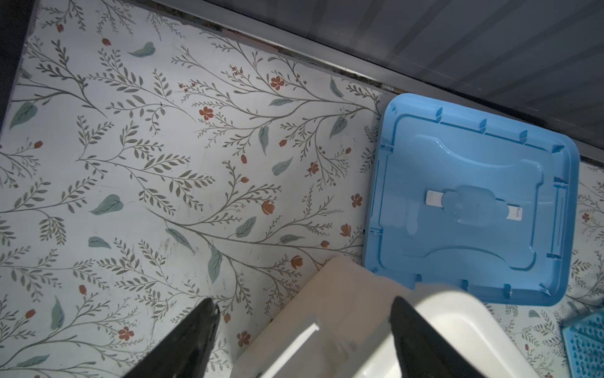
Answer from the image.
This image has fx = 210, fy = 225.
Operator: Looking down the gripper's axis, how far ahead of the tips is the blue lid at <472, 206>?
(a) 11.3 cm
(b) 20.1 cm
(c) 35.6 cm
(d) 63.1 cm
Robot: b
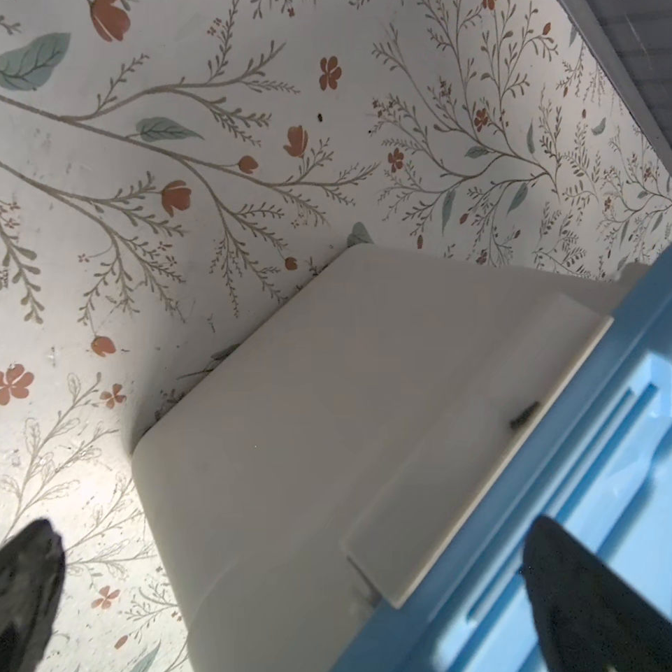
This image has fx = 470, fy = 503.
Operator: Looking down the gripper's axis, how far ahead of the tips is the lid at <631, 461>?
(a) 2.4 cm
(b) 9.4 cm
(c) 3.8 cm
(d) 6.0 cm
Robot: c
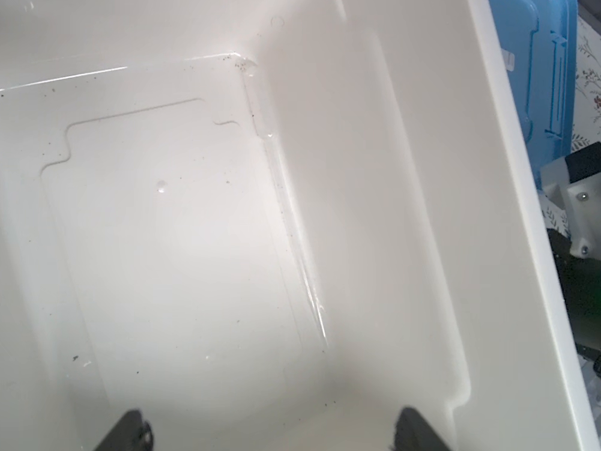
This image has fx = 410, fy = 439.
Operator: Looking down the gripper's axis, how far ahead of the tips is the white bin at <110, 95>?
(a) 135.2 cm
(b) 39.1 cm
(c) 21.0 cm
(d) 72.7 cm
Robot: c
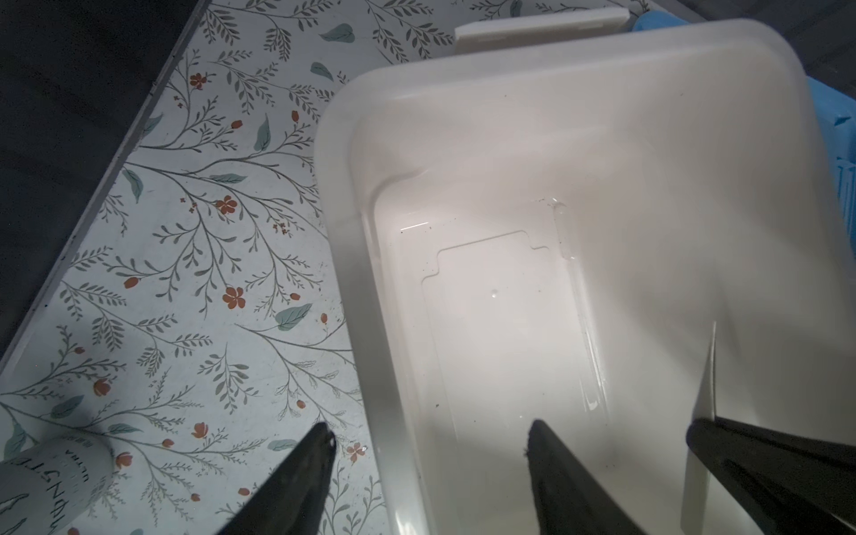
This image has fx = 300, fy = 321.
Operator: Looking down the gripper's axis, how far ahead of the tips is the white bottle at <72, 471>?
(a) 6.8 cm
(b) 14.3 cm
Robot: a
